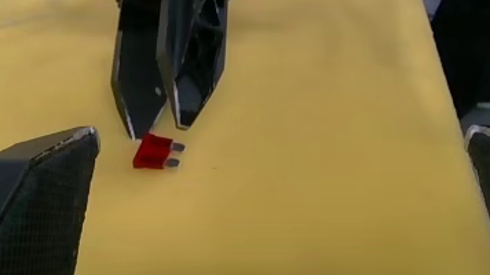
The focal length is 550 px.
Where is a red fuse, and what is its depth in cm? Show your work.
Pixel: (154, 151)
Endpoints: (138, 150), (178, 160)
Size in the image = √((178 - 138)² + (160 - 150)²) = 41 px
Real size ≈ 1.7 cm
Depth = focal length × real size / size in the image = 550 × 1.7 / 41 = 22.8 cm
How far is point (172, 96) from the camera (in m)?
0.219
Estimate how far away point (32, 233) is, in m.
0.071
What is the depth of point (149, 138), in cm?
22.9
